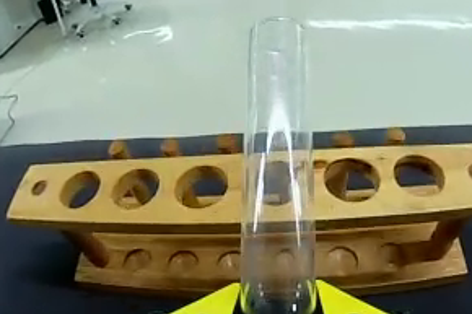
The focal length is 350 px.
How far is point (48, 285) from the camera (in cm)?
18.0
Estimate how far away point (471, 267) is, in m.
0.186
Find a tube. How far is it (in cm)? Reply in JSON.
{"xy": [279, 230], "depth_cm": 10.4}
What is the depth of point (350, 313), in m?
0.094
